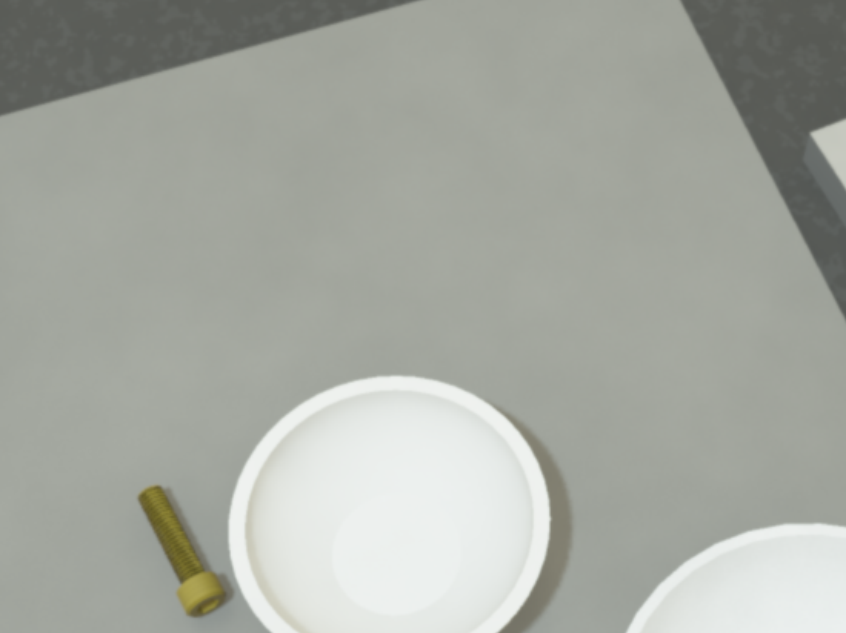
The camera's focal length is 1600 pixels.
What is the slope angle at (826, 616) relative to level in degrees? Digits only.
33
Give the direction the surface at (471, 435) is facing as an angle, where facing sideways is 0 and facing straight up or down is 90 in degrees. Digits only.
30
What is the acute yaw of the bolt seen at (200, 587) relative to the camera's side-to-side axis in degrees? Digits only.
61
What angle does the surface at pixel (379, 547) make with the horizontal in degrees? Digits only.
0
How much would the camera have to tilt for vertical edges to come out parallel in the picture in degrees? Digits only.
60
